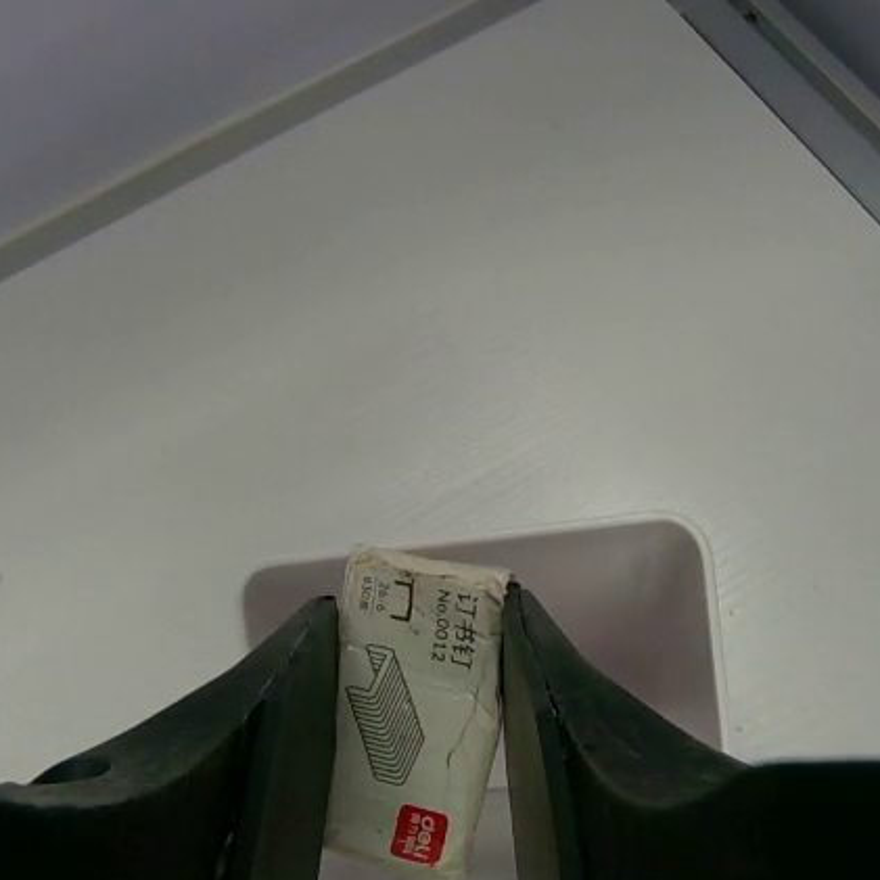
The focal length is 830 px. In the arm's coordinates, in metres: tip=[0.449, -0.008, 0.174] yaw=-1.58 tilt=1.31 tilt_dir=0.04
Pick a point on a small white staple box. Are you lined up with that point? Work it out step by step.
Small white staple box: pixel (414, 730)
Going straight down, the gripper lands at: (420, 614)
Error right in the image ≈ 0.000 m
Error up in the image ≈ -0.022 m
Image right, in the arm's axes = (cos(yaw), sin(yaw)) = (cos(-1.58), sin(-1.58)) = (-0.009, -1.000)
Image up, in the arm's axes = (-sin(yaw), cos(yaw)) = (1.000, -0.009)
Move = error right × image right + error up × image up = 0.000 × (-0.009, -1.000) + (-0.022) × (1.000, -0.009) = (-0.022, 0.000) m
Target = tip + move = (0.449, -0.008) + (-0.022, 0.000) = (0.427, -0.008) m
Length of the move = √((-0.022)² + 0.000²) = 0.022 m
Lined up (within 0.02 m)? 0.022 ≥ 0.02, so no
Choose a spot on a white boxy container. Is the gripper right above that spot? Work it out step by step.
White boxy container: pixel (663, 609)
Going straight down, the gripper lands at: (420, 614)
Error right in the image ≈ 0.045 m
Error up in the image ≈ 0.007 m
Image right, in the arm's axes = (cos(yaw), sin(yaw)) = (cos(-1.58), sin(-1.58)) = (-0.009, -1.000)
Image up, in the arm's axes = (-sin(yaw), cos(yaw)) = (1.000, -0.009)
Move = error right × image right + error up × image up = 0.045 × (-0.009, -1.000) + 0.007 × (1.000, -0.009) = (0.007, -0.045) m
Target = tip + move = (0.449, -0.008) + (0.007, -0.045) = (0.456, -0.053) m
Length of the move = √(0.007² + (-0.045)²) = 0.046 m
Lined up (within 0.02 m)? 0.046 ≥ 0.02, so no
